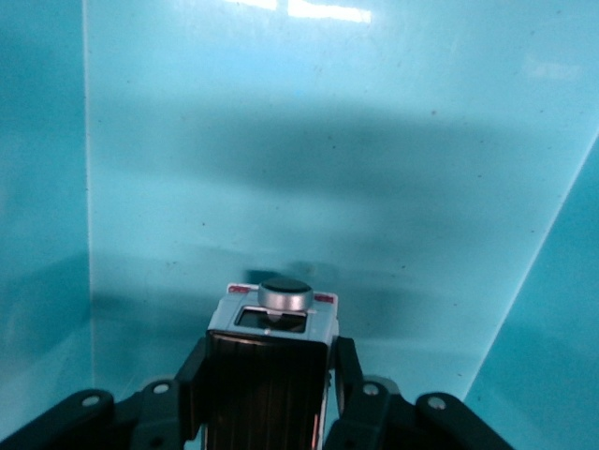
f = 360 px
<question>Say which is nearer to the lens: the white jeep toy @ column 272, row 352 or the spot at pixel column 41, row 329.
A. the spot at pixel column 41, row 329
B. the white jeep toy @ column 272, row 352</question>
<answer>B.</answer>
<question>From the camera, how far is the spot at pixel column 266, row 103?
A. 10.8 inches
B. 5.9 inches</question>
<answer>B.</answer>
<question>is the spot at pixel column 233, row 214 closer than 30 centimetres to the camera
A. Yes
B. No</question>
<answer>A.</answer>
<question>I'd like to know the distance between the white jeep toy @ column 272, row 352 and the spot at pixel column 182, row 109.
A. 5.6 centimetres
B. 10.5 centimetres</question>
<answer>B.</answer>
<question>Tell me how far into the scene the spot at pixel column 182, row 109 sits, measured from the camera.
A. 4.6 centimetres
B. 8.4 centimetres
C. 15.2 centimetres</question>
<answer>C.</answer>
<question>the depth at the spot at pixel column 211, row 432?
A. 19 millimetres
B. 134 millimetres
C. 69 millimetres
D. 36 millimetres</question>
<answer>B.</answer>
